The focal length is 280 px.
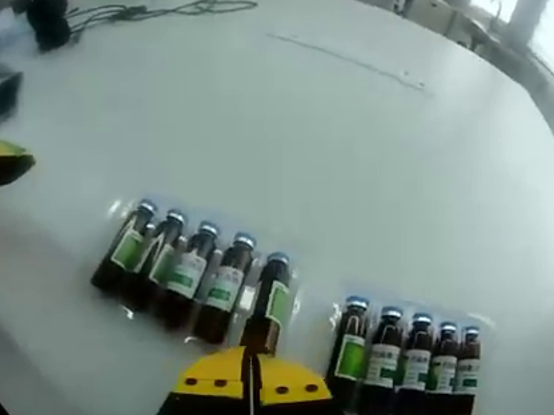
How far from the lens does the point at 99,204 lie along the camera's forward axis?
0.638 feet

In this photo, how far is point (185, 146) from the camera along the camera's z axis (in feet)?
0.791

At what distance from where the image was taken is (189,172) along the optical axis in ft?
0.735

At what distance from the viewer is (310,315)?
0.169 metres

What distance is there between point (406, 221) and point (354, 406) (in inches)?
6.06

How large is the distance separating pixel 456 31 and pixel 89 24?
2.628 meters

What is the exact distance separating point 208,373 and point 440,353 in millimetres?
152

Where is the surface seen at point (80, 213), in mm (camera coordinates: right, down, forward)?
(-157, 3, 187)

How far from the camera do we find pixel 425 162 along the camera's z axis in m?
0.276

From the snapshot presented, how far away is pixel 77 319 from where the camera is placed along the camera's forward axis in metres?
0.141

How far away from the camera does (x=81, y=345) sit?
0.133 metres

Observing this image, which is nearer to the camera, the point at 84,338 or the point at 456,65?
the point at 84,338

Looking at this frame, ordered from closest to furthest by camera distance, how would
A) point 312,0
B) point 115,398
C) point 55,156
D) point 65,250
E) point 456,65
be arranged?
point 115,398, point 65,250, point 55,156, point 456,65, point 312,0

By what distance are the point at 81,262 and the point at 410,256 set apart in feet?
0.816

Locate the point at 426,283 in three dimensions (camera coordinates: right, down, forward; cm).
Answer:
(11.7, 5.8, 19.2)

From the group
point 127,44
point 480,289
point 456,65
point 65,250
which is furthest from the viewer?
point 456,65

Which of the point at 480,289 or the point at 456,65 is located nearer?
the point at 480,289

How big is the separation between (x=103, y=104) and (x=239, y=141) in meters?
0.180

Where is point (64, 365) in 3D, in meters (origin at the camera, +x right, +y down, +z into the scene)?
(-0.135, 0.100, 0.121)

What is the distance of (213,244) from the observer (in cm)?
17.5

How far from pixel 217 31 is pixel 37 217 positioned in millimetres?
415

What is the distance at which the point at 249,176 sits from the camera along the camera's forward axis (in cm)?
23.0

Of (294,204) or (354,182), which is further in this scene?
(354,182)
